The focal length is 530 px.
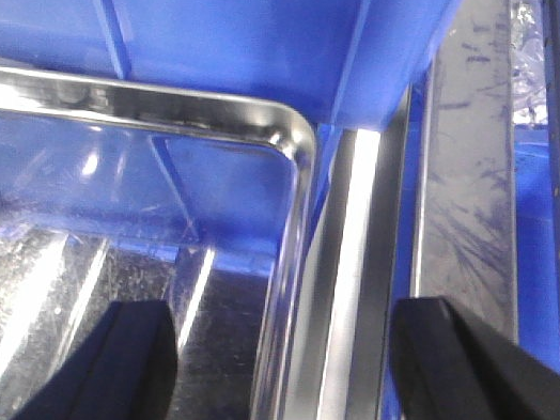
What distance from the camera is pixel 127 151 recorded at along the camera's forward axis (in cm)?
26.3

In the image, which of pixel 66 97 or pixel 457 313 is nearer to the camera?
pixel 457 313

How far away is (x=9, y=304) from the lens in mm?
233

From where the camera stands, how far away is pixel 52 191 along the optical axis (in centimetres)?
26.0

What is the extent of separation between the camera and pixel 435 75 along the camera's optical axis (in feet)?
0.801

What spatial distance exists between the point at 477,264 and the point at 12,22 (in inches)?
8.58

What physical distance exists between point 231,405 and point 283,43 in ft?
0.479

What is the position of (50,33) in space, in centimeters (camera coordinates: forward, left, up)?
(22.8, 10.0, 7.7)

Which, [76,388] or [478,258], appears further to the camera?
[478,258]

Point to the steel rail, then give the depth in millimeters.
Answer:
(460, 166), 223 millimeters

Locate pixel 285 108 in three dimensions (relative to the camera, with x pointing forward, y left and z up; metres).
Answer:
(0.236, -0.003, 0.046)

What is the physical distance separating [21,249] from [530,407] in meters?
0.235

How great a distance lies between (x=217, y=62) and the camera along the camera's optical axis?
0.748 ft

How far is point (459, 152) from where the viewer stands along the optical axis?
226mm

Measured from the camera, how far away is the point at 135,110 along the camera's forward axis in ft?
0.836

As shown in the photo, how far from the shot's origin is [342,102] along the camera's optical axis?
0.240 m

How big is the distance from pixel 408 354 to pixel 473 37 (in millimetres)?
198
